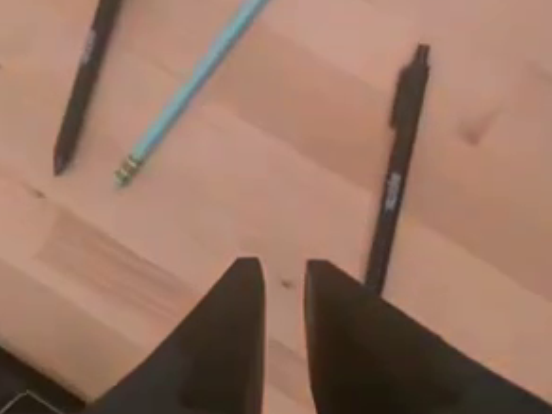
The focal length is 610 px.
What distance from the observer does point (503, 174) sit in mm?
312

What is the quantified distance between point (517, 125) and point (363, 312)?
10.09 inches

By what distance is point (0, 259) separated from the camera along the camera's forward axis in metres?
0.35

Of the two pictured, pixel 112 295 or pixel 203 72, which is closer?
pixel 203 72

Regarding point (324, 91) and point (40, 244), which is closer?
point (324, 91)

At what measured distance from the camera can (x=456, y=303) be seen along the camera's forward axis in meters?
0.33

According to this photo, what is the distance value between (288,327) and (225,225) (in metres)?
0.07

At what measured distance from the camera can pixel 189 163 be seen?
32.8 cm

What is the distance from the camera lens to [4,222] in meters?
0.34

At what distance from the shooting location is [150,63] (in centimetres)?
32.1

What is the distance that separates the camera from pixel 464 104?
0.31m

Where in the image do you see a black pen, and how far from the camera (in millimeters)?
[394, 165], 313 millimeters

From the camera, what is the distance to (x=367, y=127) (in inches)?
12.42

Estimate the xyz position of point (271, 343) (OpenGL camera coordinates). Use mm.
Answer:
(-3, -74, -339)

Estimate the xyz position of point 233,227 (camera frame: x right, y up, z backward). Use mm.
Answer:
(-24, -11, -331)

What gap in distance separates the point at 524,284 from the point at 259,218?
5.47 inches

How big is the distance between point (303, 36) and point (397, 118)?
0.06 metres
